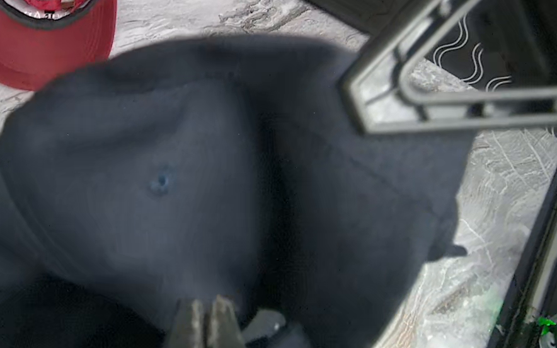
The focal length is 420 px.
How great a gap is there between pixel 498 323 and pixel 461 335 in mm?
40

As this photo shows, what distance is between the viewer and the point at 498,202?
0.522m

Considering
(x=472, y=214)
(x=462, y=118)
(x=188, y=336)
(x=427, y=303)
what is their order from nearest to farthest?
(x=188, y=336), (x=462, y=118), (x=427, y=303), (x=472, y=214)

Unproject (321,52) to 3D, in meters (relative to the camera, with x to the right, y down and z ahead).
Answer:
(0.011, -0.031, 0.112)

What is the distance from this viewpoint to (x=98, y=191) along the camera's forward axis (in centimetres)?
12.6

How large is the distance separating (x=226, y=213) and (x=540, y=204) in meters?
0.495

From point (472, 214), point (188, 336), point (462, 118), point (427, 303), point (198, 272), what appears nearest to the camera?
point (188, 336)

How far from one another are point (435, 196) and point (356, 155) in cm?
2.2

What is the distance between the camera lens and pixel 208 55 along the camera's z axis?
0.120m

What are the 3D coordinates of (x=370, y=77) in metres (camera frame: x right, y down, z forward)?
(0.022, -0.023, 0.106)

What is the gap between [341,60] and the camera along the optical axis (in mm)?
111

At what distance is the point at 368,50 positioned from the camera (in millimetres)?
107

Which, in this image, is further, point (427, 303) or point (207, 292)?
point (427, 303)

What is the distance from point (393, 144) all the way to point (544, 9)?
0.184 ft

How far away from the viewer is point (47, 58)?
1.430ft

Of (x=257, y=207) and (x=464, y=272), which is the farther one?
(x=464, y=272)

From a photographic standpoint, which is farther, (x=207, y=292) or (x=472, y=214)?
(x=472, y=214)

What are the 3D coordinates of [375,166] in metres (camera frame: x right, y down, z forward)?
(0.024, -0.003, 0.116)

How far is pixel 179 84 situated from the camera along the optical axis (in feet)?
0.414

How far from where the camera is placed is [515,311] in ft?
1.505

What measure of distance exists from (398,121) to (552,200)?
507 mm

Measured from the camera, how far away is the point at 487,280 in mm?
468

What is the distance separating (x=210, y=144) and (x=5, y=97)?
0.426 meters
